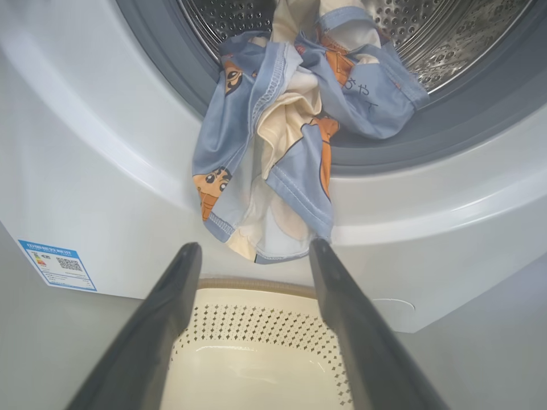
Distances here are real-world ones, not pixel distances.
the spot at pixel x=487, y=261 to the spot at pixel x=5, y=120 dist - 0.461 metres
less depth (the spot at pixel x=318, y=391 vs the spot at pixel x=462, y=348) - The spot at pixel x=318, y=391
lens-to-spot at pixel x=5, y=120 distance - 0.183 metres
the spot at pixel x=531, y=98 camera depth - 0.200 metres
